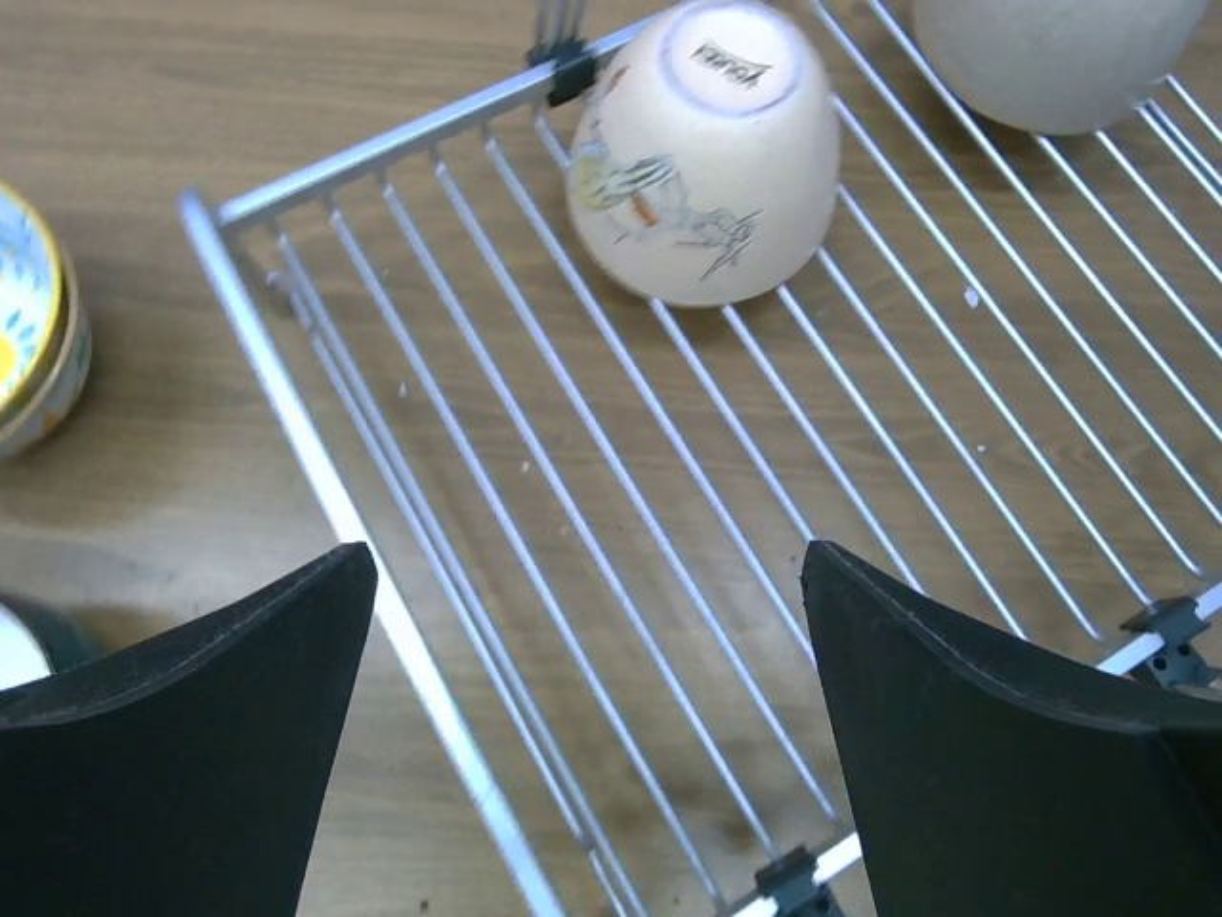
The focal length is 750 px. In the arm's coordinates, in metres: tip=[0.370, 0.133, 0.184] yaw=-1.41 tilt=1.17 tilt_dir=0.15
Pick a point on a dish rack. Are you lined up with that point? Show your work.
Dish rack: at (974, 400)
Going straight down, the gripper lands at: (593, 629)
Error right in the image ≈ 0.174 m
Error up in the image ≈ 0.100 m
Image right, in the arm's axes = (cos(yaw), sin(yaw)) = (cos(-1.41), sin(-1.41)) = (0.160, -0.987)
Image up, in the arm's axes = (-sin(yaw), cos(yaw)) = (0.987, 0.160)
Move = error right × image right + error up × image up = 0.174 × (0.160, -0.987) + 0.100 × (0.987, 0.160) = (0.127, -0.156) m
Target = tip + move = (0.370, 0.133) + (0.127, -0.156) = (0.497, -0.023) m
Length of the move = √(0.127² + (-0.156)²) = 0.201 m
Lined up (within 0.02 m)? 0.201 ≥ 0.02, so no
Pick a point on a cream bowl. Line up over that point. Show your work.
Cream bowl: at (701, 176)
Going straight down, the gripper lands at: (593, 629)
Error right in the image ≈ 0.038 m
Error up in the image ≈ 0.142 m
Image right, in the arm's axes = (cos(yaw), sin(yaw)) = (cos(-1.41), sin(-1.41)) = (0.160, -0.987)
Image up, in the arm's axes = (-sin(yaw), cos(yaw)) = (0.987, 0.160)
Move = error right × image right + error up × image up = 0.038 × (0.160, -0.987) + 0.142 × (0.987, 0.160) = (0.146, -0.015) m
Target = tip + move = (0.370, 0.133) + (0.146, -0.015) = (0.516, 0.118) m
Length of the move = √(0.146² + (-0.015)²) = 0.147 m
Already lined up (within 0.02 m)? 0.147 ≥ 0.02, so no
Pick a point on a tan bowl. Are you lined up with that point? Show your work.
Tan bowl: at (58, 386)
Going straight down, the gripper lands at: (593, 629)
Error right in the image ≈ -0.203 m
Error up in the image ≈ 0.089 m
Image right, in the arm's axes = (cos(yaw), sin(yaw)) = (cos(-1.41), sin(-1.41)) = (0.160, -0.987)
Image up, in the arm's axes = (-sin(yaw), cos(yaw)) = (0.987, 0.160)
Move = error right × image right + error up × image up = -0.203 × (0.160, -0.987) + 0.089 × (0.987, 0.160) = (0.055, 0.215) m
Target = tip + move = (0.370, 0.133) + (0.055, 0.215) = (0.425, 0.348) m
Length of the move = √(0.055² + 0.215²) = 0.222 m
Lined up (within 0.02 m)? 0.222 ≥ 0.02, so no
